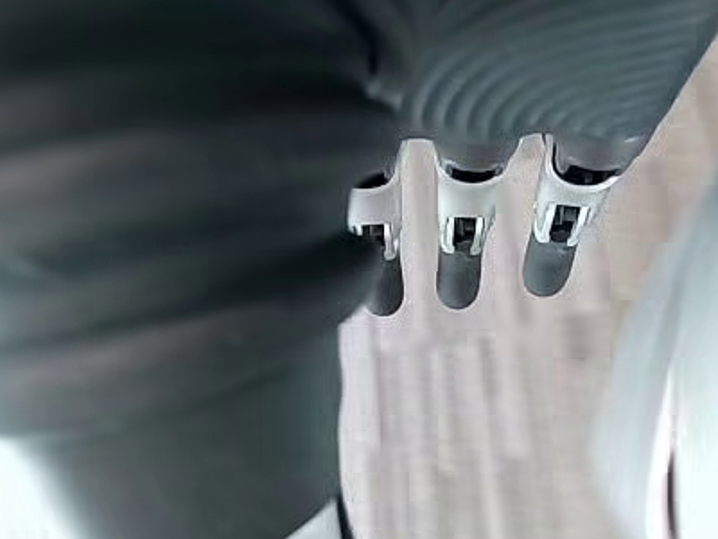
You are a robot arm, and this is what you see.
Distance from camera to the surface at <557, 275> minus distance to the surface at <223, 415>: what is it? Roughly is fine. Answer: 0.14 meters
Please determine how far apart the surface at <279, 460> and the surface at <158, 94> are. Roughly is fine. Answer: 0.04 meters
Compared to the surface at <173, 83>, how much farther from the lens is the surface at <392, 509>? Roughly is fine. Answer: 0.67 meters
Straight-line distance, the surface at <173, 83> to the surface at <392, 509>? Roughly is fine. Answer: 0.75 meters
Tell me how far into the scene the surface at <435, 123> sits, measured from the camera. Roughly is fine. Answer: 0.09 meters
